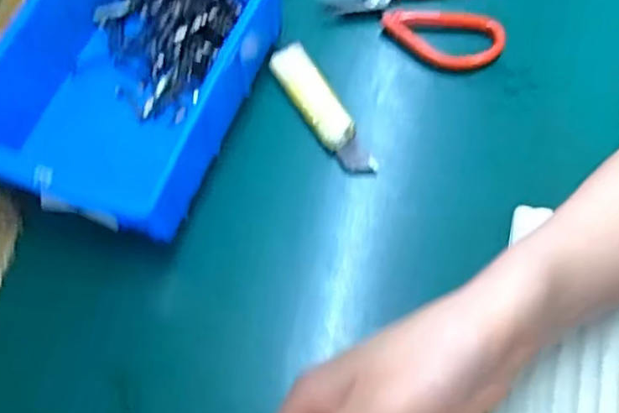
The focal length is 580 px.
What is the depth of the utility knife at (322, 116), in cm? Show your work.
Edges: (279, 49), (365, 175)
Physical size across the view ≈ 10.2 cm
Size in the image = √((365 - 279)² + (175 - 49)²) = 153 px
Depth = focal length × physical size / size in the image = 580 × 10.2 / 153 = 38.7 cm
